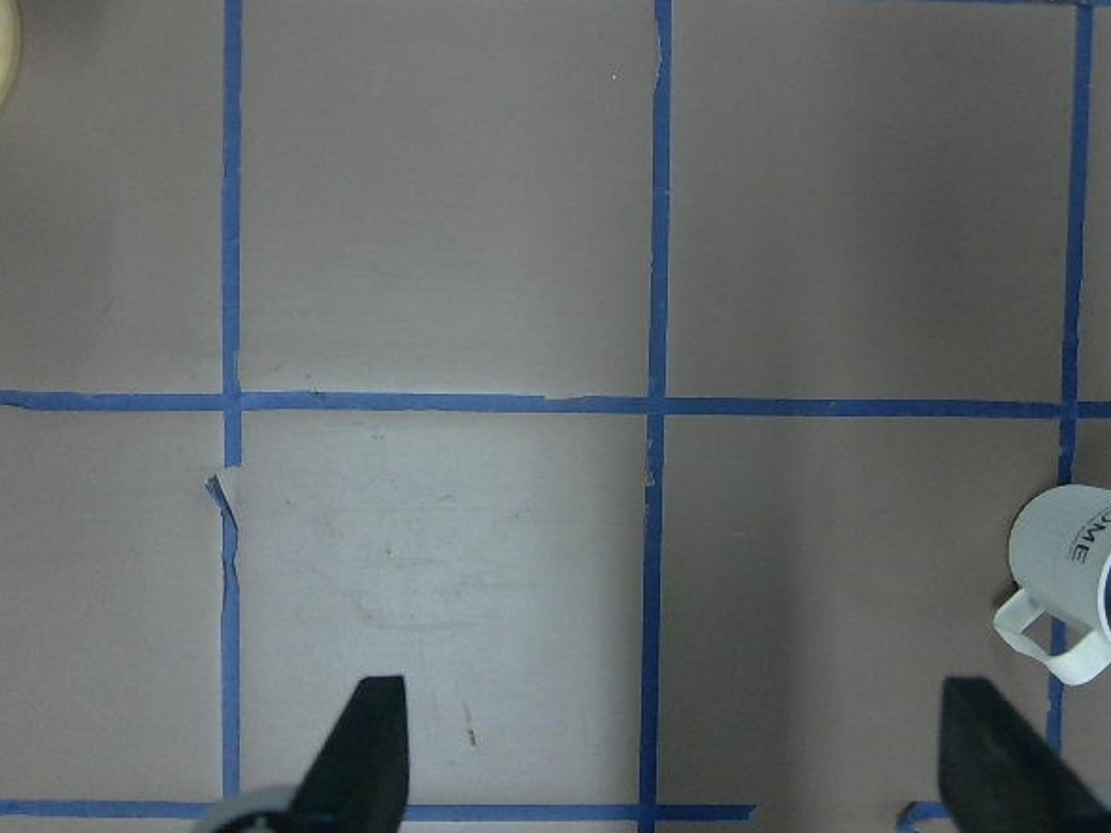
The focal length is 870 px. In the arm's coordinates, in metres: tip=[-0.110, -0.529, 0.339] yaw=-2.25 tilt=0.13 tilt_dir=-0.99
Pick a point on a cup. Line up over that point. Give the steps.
Cup: at (1104, 560)
Spot straight below the gripper: (604, 488)
Offset right in the picture ≈ 0.235 m
Offset up in the picture ≈ -0.030 m
Picture right, in the arm's axes = (cos(yaw), sin(yaw)) = (cos(-2.25), sin(-2.25)) = (-0.628, -0.778)
Picture up, in the arm's axes = (-sin(yaw), cos(yaw)) = (0.778, -0.628)
Move = offset right × picture right + offset up × picture up = 0.235 × (-0.628, -0.778) + (-0.030) × (0.778, -0.628) = (-0.171, -0.164) m
Target = tip + move = (-0.110, -0.529) + (-0.171, -0.164) = (-0.281, -0.693) m
Length of the move = √((-0.171)² + (-0.164)²) = 0.237 m
Lined up already (within 0.02 m)? 0.237 ≥ 0.02, so no
